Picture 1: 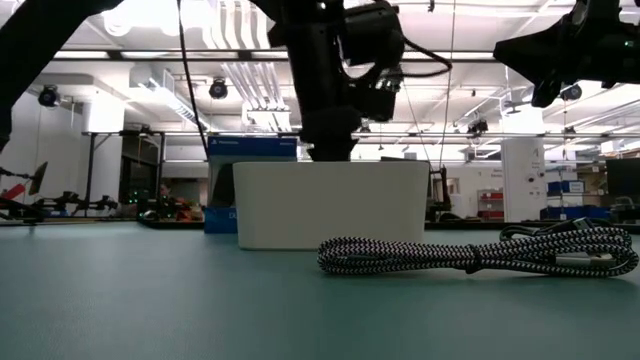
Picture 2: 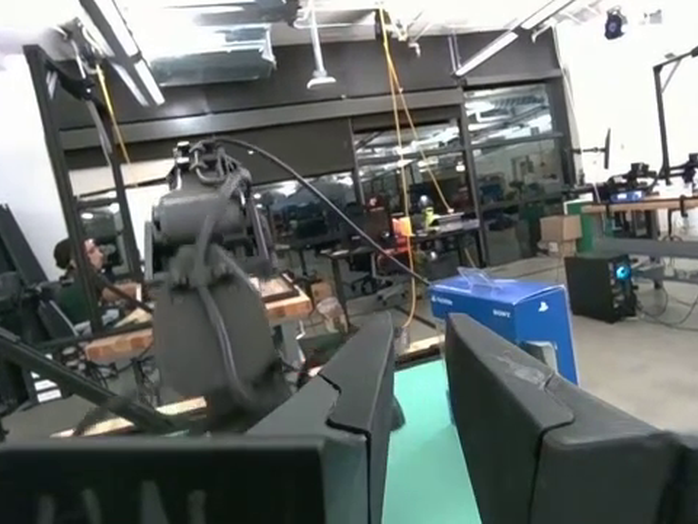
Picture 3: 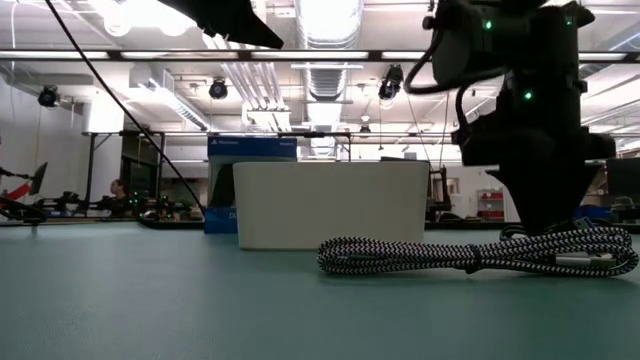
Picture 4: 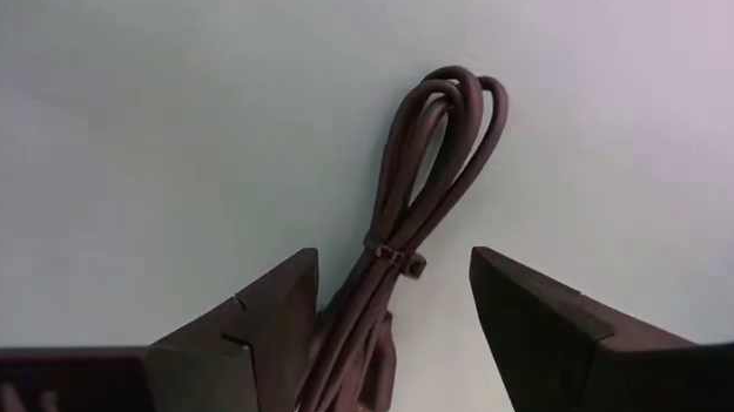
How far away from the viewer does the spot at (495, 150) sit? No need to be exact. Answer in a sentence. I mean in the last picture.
It's roughly 0.1 m from the lens.
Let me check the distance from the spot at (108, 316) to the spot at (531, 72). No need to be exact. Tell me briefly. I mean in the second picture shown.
Best guess: 4.9 m.
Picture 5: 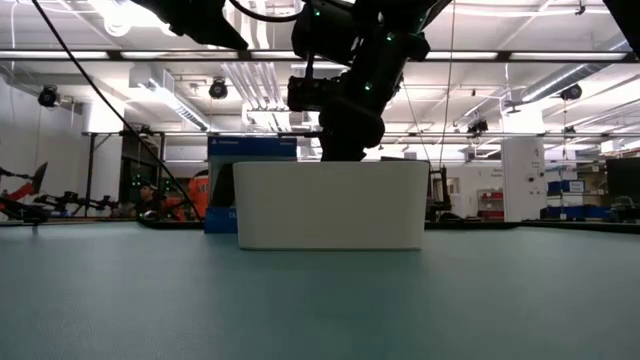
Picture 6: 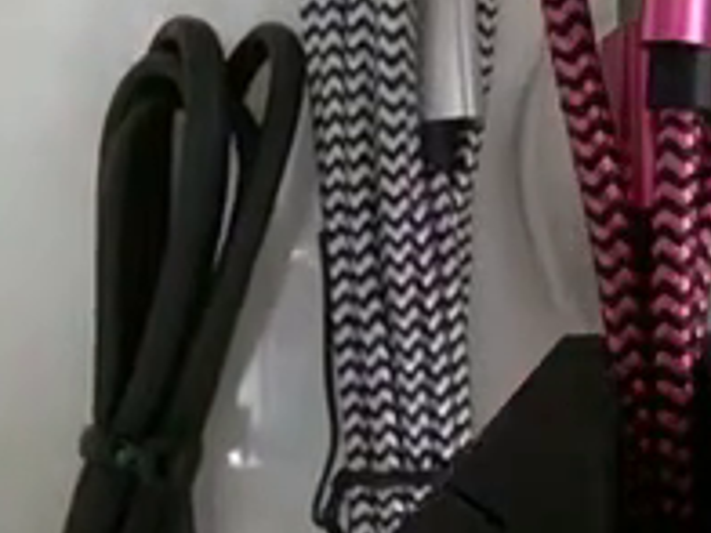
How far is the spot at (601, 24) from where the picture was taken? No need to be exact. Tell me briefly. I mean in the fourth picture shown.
About 0.1 m.
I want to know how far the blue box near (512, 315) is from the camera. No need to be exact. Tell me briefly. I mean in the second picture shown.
Looks like 0.4 m.
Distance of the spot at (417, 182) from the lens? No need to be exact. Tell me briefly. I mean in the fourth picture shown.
About 0.1 m.
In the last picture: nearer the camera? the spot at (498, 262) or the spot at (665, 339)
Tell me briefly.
Should be the spot at (665, 339).
